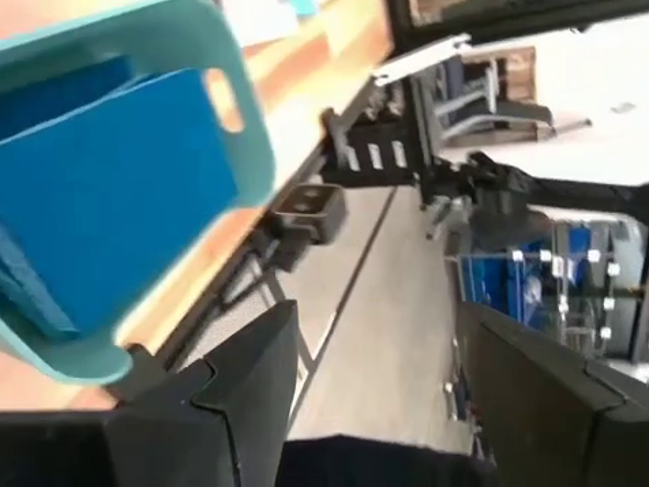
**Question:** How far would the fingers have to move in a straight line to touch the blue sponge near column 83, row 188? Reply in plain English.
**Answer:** The fingertips are 120 mm from the blue sponge near column 83, row 188.

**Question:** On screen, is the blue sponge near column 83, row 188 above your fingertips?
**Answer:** Yes.

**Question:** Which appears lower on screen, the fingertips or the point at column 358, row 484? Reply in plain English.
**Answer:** In the image, the point at column 358, row 484 appears lower than the fingertips.

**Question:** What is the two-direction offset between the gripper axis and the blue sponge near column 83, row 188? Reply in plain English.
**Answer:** The in-plane displacement from the gripper axis to the blue sponge near column 83, row 188 amounts to 103 mm left and 21 mm up.

